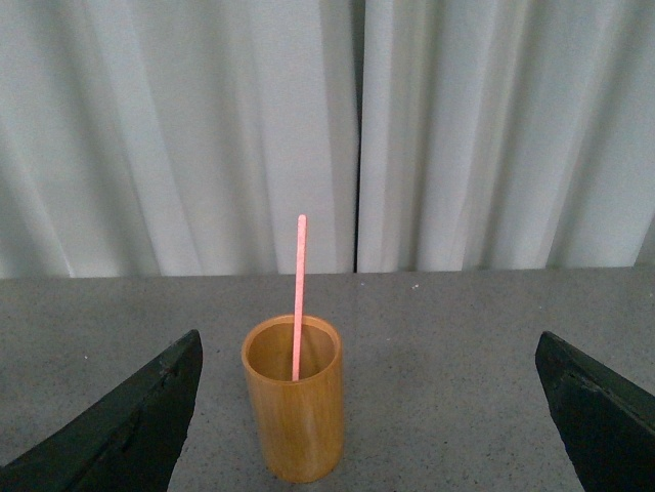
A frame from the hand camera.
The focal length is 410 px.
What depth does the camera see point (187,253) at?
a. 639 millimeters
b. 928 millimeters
a

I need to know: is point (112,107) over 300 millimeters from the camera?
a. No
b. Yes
b

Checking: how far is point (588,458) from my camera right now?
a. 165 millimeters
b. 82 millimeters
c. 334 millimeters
b

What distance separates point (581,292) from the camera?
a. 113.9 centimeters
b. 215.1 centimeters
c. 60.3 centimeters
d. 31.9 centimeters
c

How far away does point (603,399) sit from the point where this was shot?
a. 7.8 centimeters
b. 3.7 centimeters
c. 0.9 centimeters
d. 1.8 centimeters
a

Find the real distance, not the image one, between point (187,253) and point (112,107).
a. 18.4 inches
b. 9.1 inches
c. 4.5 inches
b

